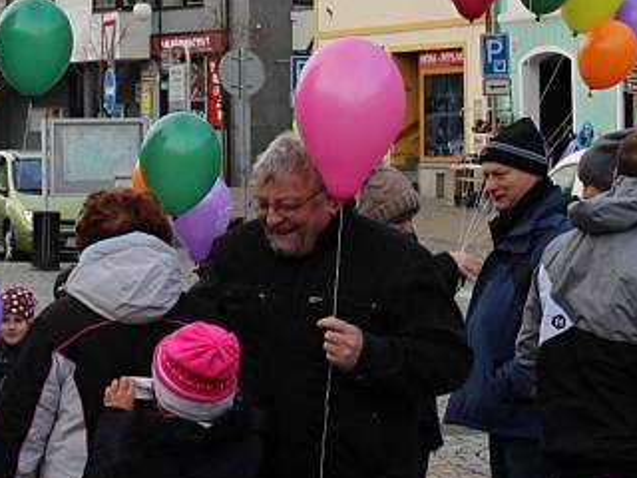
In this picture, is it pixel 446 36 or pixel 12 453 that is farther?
pixel 446 36

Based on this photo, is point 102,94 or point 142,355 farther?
point 102,94

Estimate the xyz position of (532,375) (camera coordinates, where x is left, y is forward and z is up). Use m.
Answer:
(-0.67, 6.99, -0.43)

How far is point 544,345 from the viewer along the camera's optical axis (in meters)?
6.56

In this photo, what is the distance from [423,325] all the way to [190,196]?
2.89m

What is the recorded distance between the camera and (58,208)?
94.6 feet

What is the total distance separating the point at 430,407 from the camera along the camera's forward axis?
7153 millimetres

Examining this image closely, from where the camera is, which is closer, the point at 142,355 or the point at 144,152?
the point at 142,355

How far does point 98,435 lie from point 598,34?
6.15m

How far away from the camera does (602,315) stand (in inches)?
249

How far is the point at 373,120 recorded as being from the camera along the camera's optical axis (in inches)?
260

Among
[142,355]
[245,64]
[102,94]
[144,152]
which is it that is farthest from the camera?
[102,94]

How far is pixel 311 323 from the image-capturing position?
19.2 feet

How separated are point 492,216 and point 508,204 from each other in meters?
0.41

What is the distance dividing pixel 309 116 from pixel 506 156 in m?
1.04

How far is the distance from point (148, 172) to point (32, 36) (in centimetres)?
173

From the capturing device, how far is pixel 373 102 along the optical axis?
664 cm

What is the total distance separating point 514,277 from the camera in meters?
7.55

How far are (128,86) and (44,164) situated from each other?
78.6 ft

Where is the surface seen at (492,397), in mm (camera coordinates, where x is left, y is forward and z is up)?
(-584, 7439, -530)

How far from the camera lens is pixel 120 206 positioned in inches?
250

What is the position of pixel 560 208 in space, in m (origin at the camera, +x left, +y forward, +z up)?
(-0.82, 7.49, 0.10)

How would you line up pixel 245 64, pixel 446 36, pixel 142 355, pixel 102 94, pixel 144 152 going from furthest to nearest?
pixel 102 94 > pixel 446 36 > pixel 245 64 > pixel 144 152 > pixel 142 355
